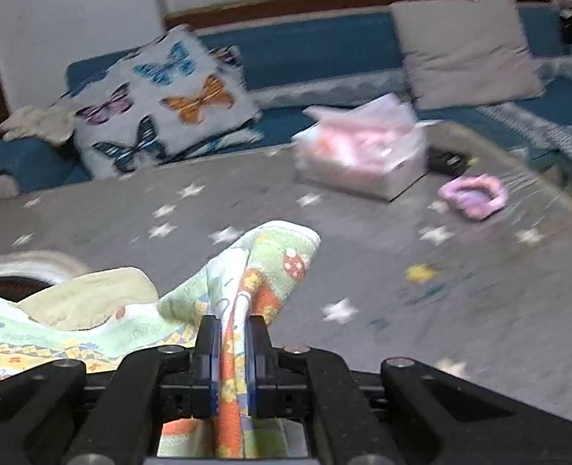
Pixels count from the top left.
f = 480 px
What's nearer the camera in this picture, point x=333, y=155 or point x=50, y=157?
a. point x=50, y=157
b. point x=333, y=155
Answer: b
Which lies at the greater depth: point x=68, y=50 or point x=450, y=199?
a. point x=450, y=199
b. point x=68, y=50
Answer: b
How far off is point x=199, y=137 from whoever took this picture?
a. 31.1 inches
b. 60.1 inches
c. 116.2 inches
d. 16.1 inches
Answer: b
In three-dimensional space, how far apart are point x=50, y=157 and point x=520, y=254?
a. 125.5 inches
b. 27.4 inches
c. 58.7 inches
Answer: c
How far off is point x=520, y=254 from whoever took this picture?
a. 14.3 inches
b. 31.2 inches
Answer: a
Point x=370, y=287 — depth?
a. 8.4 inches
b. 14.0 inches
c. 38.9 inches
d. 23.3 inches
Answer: b
